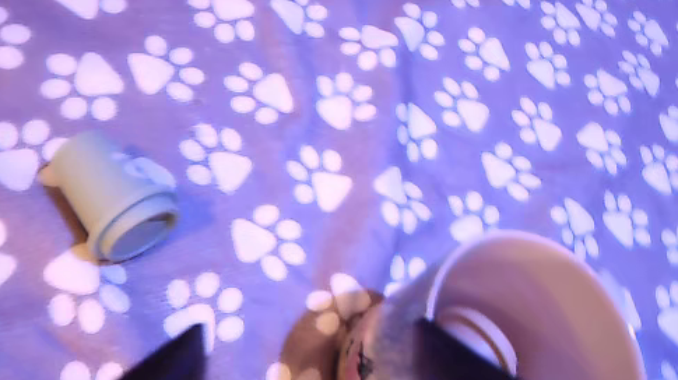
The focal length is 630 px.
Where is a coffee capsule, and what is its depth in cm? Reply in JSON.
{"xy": [113, 196], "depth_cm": 22.1}
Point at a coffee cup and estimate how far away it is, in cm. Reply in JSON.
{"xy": [530, 341], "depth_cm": 24.4}
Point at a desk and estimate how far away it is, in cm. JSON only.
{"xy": [559, 28], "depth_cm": 39.0}
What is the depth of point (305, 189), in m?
0.281
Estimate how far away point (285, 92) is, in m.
0.298
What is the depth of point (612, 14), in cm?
41.5
